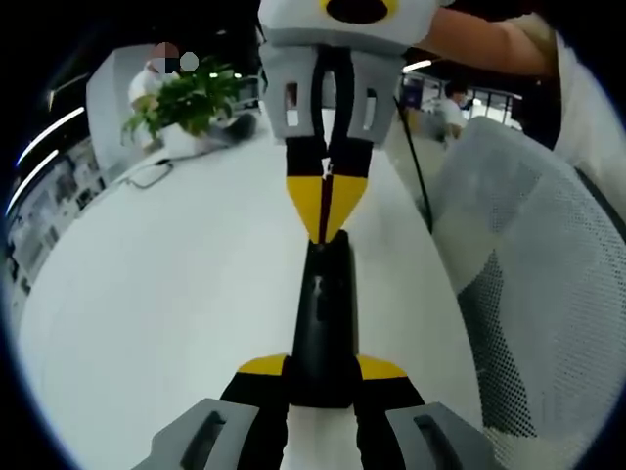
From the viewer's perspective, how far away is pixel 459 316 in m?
0.148

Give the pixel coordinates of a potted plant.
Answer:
(181, 98)

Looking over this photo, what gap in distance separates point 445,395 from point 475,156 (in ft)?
0.841

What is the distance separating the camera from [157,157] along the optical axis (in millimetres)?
631

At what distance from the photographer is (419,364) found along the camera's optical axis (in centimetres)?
12.4

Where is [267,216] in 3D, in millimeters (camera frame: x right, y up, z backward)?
(-71, 45, -256)

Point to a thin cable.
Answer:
(144, 184)

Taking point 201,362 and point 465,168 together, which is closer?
point 201,362

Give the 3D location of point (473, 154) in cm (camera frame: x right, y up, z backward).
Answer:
(18.9, 12.2, -18.8)

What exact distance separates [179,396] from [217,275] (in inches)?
4.84

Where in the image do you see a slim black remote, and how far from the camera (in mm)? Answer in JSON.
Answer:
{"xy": [321, 323], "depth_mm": 141}

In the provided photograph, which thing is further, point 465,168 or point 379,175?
point 379,175

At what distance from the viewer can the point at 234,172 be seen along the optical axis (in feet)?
1.209

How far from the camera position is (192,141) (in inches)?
17.80

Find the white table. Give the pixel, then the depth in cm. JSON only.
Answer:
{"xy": [166, 294], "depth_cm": 16.9}

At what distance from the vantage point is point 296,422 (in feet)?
0.328

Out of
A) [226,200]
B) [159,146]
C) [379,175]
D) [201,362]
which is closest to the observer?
[201,362]

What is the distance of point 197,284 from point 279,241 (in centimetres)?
10.0

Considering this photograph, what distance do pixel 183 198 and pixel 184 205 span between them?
0.105 ft

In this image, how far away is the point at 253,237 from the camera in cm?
22.8

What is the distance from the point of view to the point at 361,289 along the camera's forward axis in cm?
17.6
